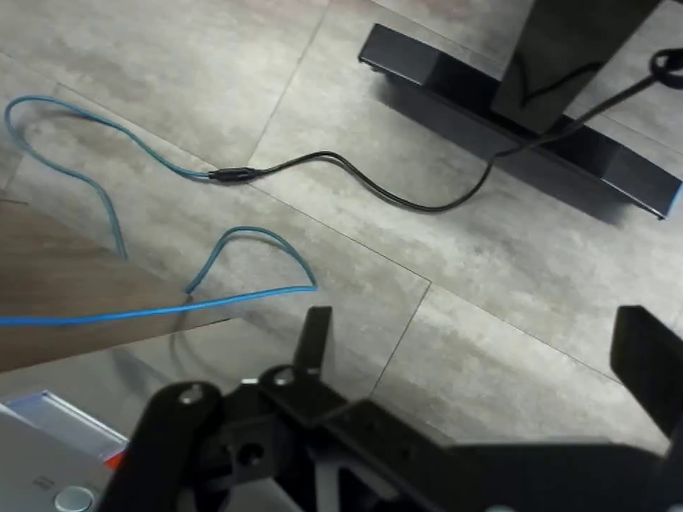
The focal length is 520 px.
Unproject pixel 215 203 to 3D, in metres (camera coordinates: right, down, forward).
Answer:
(-0.268, -0.114, 1.144)

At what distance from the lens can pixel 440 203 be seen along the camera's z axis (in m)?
1.068

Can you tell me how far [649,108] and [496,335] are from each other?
554mm

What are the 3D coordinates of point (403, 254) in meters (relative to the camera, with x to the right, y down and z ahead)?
(0.130, -0.004, 1.076)

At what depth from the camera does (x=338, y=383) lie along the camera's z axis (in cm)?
108.2

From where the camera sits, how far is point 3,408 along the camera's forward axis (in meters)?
0.395

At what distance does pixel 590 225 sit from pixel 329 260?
538 mm

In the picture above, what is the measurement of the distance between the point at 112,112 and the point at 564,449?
126.8cm

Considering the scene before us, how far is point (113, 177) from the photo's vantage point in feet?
3.875

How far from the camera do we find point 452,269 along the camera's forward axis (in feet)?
3.476

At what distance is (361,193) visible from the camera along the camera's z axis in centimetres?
109.5

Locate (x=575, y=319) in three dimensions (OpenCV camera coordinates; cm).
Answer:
(46.9, 12.8, 101.8)

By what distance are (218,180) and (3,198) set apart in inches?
15.76

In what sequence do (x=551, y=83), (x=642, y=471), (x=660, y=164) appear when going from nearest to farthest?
1. (x=642, y=471)
2. (x=551, y=83)
3. (x=660, y=164)

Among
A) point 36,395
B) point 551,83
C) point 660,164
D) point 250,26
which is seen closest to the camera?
point 36,395

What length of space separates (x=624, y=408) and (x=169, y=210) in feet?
3.360

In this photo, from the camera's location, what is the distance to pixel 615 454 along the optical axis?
9.1cm

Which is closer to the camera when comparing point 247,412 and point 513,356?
point 247,412

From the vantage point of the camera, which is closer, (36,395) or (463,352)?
(36,395)

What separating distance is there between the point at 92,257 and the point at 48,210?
0.314 m

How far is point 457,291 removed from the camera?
1056 mm

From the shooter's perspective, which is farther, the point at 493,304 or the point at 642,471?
the point at 493,304

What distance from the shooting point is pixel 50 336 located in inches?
22.93
